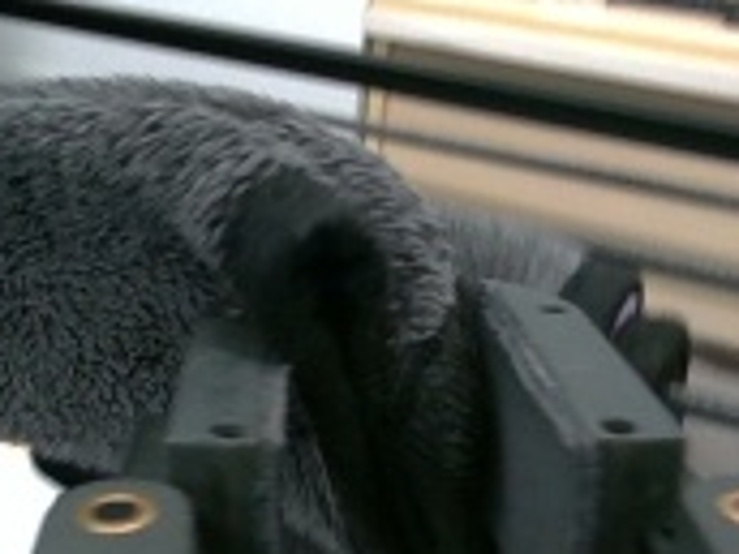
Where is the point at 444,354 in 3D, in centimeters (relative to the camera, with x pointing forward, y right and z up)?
(9.5, 0.7, -0.8)

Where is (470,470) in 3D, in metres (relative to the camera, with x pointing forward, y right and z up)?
(0.094, 0.010, -0.019)

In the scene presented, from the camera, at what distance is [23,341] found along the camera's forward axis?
119mm

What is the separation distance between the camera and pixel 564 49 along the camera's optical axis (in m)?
1.32

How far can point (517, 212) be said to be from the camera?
4.924ft

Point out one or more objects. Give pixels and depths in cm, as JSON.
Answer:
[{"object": "towel", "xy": [40, 264], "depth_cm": 11.4}]

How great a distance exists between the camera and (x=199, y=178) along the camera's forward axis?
100 millimetres

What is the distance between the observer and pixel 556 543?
0.08 m

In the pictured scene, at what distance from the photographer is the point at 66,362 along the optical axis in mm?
116

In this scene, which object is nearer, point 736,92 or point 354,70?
point 354,70

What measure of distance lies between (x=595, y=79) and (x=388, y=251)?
4.293 feet

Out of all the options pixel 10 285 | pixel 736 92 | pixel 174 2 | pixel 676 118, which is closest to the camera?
pixel 10 285

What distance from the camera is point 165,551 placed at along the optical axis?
0.201ft

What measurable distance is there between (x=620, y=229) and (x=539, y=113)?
1.409 feet

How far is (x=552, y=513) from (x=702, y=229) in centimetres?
139.0

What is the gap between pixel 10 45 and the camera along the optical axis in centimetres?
161.8

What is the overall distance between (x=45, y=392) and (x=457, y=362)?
0.191 ft

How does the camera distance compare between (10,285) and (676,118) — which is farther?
(676,118)
